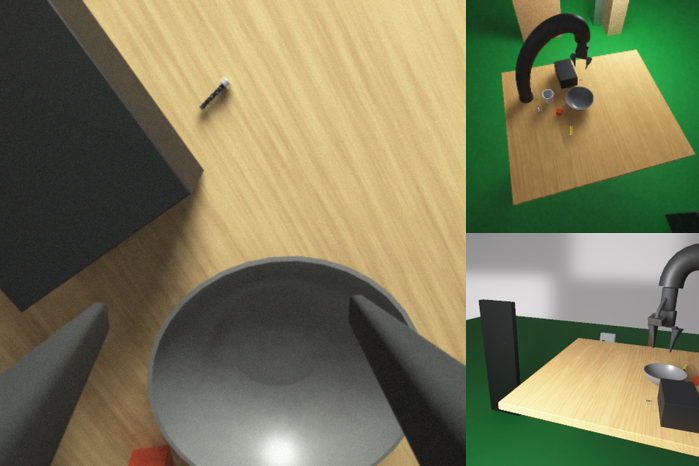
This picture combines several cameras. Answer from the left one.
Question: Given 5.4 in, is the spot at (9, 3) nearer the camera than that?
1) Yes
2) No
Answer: 2

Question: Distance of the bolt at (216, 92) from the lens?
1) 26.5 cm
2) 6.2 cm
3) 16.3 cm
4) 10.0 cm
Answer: 1

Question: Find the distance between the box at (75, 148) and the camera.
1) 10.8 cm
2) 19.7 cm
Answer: 2

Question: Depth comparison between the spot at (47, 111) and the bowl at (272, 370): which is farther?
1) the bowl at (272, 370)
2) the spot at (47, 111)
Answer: 1

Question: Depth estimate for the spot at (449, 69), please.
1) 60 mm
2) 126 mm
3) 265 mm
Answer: 3

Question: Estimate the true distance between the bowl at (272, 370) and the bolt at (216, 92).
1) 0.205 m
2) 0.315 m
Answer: 1

